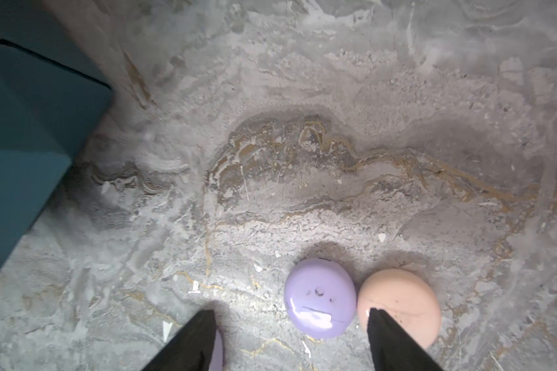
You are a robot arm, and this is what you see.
Find the true width of the lilac case at column 320, row 297.
Answer:
approximately 4.9 centimetres
camera to the lilac case at column 320, row 297 distance pls
Answer:
approximately 14.4 centimetres
Find the depth of the counter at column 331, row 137.
Answer:
approximately 15.9 centimetres
Need depth of the pink case at column 410, row 301 from the camera.
Answer:
approximately 13.3 centimetres
